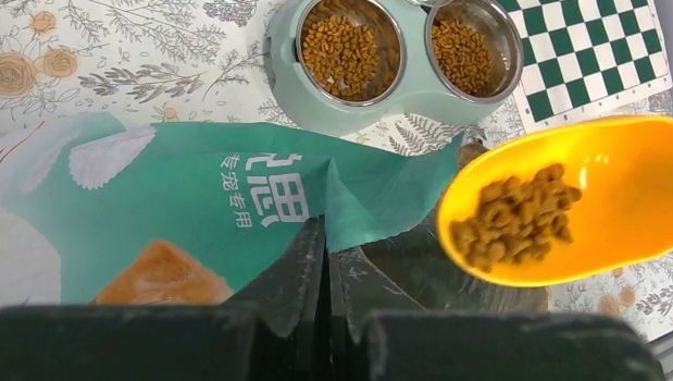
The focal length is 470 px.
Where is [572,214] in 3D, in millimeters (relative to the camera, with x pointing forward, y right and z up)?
(196, 99, -10)

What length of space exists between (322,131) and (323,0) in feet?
0.432

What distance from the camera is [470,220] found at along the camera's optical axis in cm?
16.6

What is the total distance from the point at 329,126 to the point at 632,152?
0.328m

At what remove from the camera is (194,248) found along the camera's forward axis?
208 mm

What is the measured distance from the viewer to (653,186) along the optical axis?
195mm

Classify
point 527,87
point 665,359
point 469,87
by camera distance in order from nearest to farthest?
point 469,87 → point 527,87 → point 665,359

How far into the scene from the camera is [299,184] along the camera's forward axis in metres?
0.185

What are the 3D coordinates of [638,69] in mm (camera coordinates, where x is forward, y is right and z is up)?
(693, 455, 183)

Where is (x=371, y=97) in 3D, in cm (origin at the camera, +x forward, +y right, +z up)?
(48.7, 3.6, 9.8)

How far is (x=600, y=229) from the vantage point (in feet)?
0.646

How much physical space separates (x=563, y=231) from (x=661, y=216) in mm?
45

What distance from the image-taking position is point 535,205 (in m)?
0.176

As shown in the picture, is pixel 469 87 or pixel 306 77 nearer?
pixel 306 77

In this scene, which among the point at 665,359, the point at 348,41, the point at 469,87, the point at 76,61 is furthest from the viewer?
the point at 665,359

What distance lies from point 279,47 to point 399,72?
0.127 metres

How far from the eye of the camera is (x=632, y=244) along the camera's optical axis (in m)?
0.192

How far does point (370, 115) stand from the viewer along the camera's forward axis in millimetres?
479

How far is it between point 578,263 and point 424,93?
0.338 meters

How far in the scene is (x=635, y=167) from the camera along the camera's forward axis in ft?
0.639

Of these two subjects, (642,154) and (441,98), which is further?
(441,98)

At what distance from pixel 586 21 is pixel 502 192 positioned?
62.5 cm
